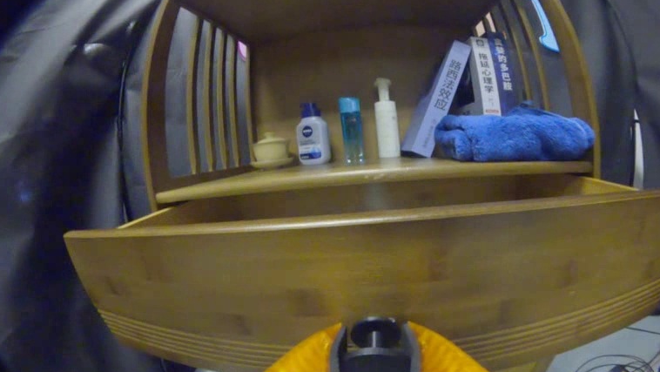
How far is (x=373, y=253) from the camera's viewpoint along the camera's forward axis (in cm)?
14.7

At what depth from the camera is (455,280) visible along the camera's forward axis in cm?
14.0

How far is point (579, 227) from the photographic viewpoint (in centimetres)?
12.3

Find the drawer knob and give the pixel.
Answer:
[373, 346]

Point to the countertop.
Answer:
(334, 174)

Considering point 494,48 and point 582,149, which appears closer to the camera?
point 582,149

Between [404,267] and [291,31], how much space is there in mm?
711

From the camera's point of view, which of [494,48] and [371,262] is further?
[494,48]

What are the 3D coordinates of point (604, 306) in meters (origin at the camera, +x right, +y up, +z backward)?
(0.208, -0.100, -0.121)

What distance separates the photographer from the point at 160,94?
0.352 meters

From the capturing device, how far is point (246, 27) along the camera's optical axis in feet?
1.835

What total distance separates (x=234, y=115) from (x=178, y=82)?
34.7 centimetres

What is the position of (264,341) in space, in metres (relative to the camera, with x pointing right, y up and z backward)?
(-0.050, -0.119, -0.164)

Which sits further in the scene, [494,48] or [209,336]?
[494,48]

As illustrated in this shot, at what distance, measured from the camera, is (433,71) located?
646mm

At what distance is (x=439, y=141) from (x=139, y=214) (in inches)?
32.89

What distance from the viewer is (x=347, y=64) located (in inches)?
26.86

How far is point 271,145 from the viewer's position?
623 mm

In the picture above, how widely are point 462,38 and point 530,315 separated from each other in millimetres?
764
